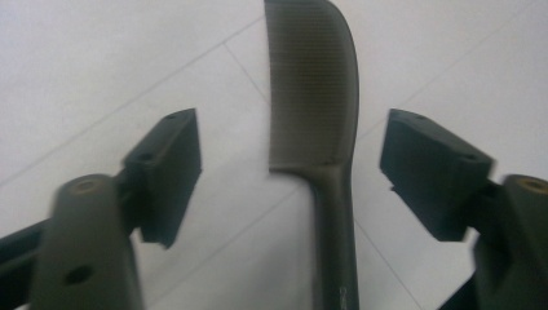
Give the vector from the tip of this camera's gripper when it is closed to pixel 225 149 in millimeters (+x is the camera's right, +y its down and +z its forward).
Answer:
(-32, 1, 48)

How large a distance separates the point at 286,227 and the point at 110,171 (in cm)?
9.9

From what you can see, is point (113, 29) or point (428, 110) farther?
point (428, 110)

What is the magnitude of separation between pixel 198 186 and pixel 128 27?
0.10 m

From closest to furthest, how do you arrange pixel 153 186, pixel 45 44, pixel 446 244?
pixel 153 186 → pixel 45 44 → pixel 446 244

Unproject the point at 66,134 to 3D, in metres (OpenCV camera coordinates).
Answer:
(-0.109, -0.011, 0.145)

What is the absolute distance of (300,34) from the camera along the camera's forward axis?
0.546 ft

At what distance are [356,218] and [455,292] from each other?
7.6cm

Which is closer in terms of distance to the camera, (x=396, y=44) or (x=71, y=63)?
(x=71, y=63)

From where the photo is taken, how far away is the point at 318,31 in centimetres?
16.7

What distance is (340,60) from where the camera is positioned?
168 mm

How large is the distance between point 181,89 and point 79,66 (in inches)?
2.15

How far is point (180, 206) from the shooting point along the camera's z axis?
0.09 m

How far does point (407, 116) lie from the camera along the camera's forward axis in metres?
0.10

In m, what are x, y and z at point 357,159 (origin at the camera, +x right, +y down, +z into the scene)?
(0.049, 0.003, 0.166)

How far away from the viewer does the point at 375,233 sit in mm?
164

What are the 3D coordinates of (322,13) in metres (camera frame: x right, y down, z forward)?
(0.029, -0.086, 0.168)

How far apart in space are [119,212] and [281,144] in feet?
0.34

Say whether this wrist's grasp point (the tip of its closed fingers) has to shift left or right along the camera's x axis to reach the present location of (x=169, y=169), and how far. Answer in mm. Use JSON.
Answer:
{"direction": "left", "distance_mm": 36}

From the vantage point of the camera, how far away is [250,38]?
0.535ft

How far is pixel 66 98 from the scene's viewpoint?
147 mm

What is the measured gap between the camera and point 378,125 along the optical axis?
16.9 centimetres

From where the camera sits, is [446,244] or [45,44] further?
[446,244]

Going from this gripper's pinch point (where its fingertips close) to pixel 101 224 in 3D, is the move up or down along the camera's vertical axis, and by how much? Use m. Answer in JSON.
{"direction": "down", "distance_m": 0.020}

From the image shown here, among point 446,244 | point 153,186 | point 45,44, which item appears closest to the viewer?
point 153,186

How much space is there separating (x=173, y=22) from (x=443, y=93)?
169mm

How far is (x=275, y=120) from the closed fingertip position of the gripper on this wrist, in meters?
0.06
